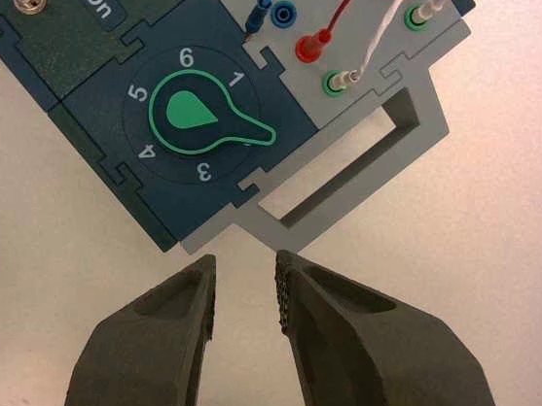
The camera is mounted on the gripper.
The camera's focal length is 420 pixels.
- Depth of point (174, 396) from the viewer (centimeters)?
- 6.8 centimeters
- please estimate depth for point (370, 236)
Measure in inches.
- 13.1 inches
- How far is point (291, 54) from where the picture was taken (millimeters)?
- 219 millimeters
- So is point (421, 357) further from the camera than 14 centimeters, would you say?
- No
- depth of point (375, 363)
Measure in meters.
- 0.074 meters
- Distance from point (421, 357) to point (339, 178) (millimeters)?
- 174 millimeters
